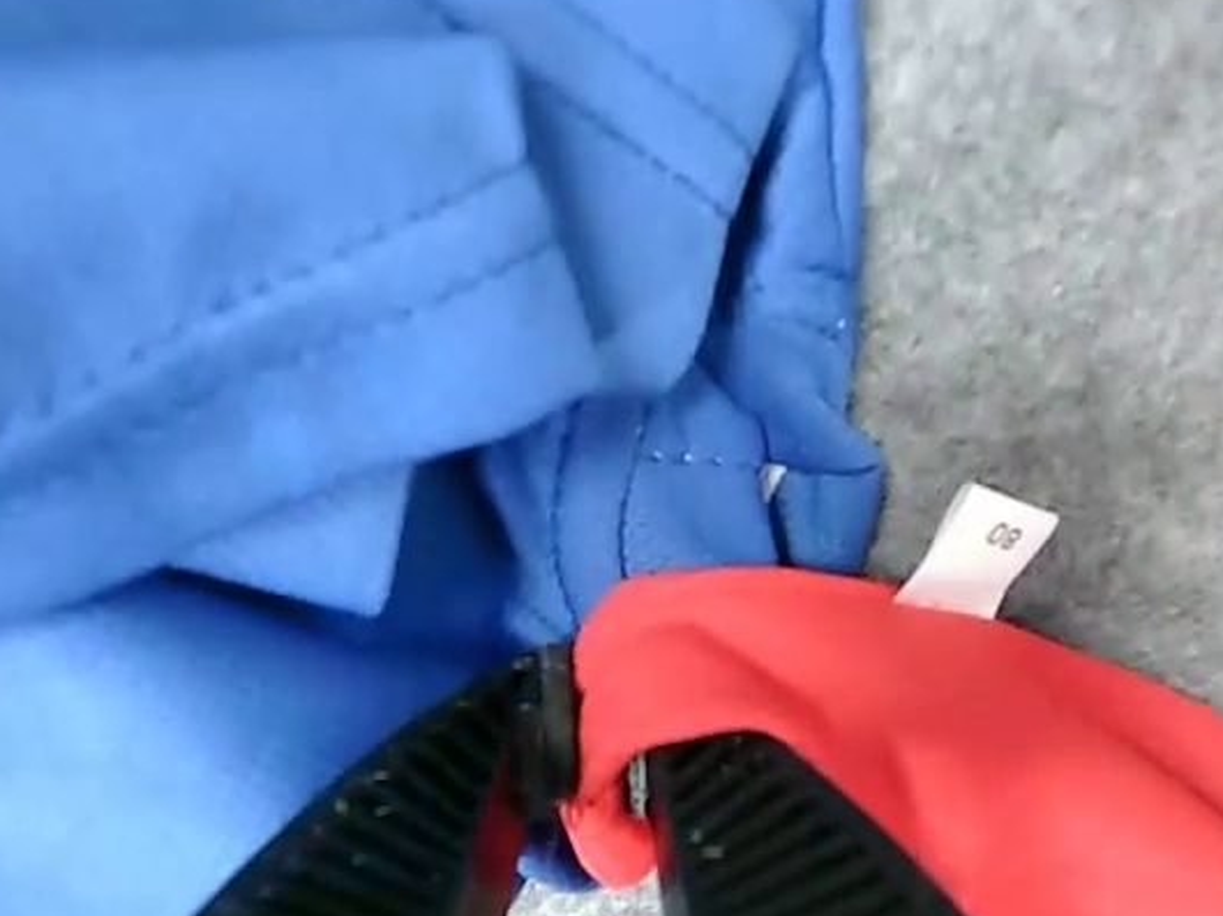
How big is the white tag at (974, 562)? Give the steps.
Real size ~ 1.6 cm
Endpoints: (948, 608), (1013, 498)
Size in the image = sqrt((1013 - 948)**2 + (608 - 498)**2) = 128 px
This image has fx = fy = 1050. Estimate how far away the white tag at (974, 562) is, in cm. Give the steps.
Depth = focal length * real size / size in the image = 1050 * 1.6 / 128 = 13.1 cm
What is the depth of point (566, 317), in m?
0.086
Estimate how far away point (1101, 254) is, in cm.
12.2
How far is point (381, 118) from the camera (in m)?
0.073
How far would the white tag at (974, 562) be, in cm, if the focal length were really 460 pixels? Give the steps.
Depth = focal length * real size / size in the image = 460 * 1.6 / 128 = 5.8 cm
